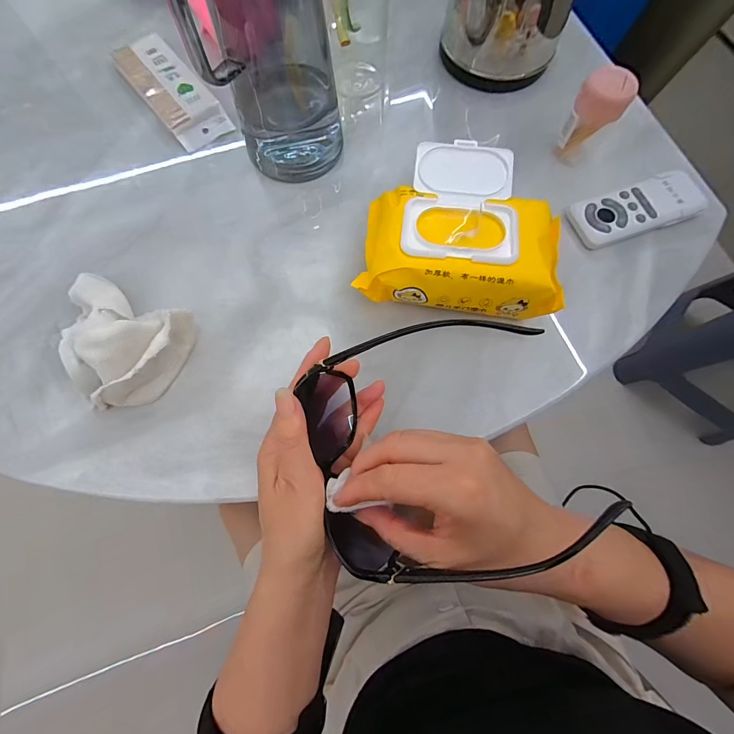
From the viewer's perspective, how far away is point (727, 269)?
141.2cm

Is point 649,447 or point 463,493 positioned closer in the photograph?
point 463,493

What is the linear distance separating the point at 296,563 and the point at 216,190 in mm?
374

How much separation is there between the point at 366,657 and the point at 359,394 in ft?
1.04

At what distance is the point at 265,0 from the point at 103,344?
290 millimetres

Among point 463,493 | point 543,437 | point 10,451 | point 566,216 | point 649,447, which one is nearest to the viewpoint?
point 463,493

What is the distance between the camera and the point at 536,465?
56.0cm

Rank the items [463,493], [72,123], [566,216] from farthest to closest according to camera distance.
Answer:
[72,123] > [566,216] > [463,493]

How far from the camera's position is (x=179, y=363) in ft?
1.06

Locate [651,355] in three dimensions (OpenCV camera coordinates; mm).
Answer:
(889, -36, 1089)

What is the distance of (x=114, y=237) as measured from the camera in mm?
371

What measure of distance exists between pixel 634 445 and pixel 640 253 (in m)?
1.29

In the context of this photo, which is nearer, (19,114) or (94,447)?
(94,447)

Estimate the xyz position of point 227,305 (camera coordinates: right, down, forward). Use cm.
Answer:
(-13.7, -6.0, 34.1)

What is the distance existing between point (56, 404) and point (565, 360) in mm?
473

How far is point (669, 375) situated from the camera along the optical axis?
108.1 cm

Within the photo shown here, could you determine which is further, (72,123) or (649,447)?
(649,447)

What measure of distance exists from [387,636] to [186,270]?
1.476 feet

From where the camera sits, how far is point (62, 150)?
0.41 metres

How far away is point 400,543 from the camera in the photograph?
0.21 meters

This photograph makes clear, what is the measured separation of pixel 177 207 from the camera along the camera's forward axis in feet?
1.24

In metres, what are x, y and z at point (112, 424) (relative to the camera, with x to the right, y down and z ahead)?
(-0.227, 0.052, 0.311)

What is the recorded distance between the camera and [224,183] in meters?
0.38
